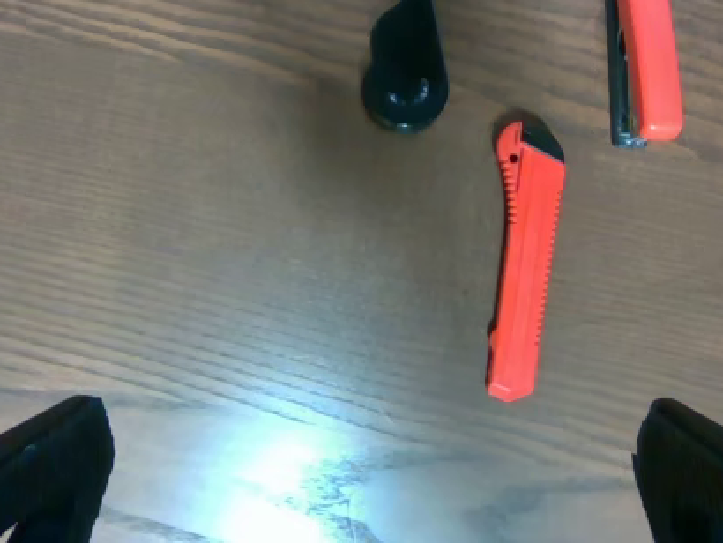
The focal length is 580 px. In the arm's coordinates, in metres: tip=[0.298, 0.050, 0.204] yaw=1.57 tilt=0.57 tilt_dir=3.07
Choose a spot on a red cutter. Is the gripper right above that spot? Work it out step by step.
Red cutter: pixel (528, 148)
Going straight down, the gripper lands at: (348, 331)
Offset right in the picture: about 0.094 m
Offset up in the picture: about 0.098 m
Picture right, in the arm's axes = (cos(yaw), sin(yaw)) = (cos(1.57), sin(1.57)) = (0.001, 1.000)
Picture up, in the arm's axes = (-sin(yaw), cos(yaw)) = (-1.000, 0.001)
Move = offset right * picture right + offset up * picture up = 0.094 * (0.001, 1.000) + 0.098 * (-1.000, 0.001) = (-0.098, 0.094) m
Target = tip + move = (0.298, 0.050) + (-0.098, 0.094) = (0.200, 0.144) m
Distance to move = sqrt((-0.098)^2 + 0.094^2) = 0.136 m
Lined up (within 0.02 m)? 0.136 >= 0.02, so no
